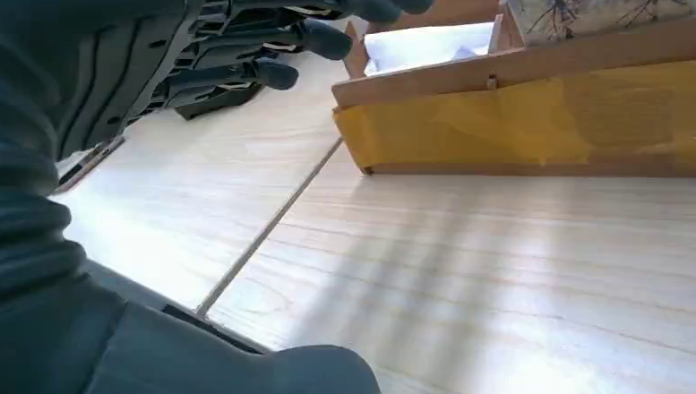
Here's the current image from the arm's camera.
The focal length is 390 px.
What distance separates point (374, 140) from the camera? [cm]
Estimated at 24.5 cm.
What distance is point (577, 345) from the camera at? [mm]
I'd estimate 133 mm.
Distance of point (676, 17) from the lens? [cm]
Somewhere near 13.3 cm.
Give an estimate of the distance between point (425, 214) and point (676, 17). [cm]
Somewhere around 13.0 cm.
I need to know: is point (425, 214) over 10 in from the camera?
no
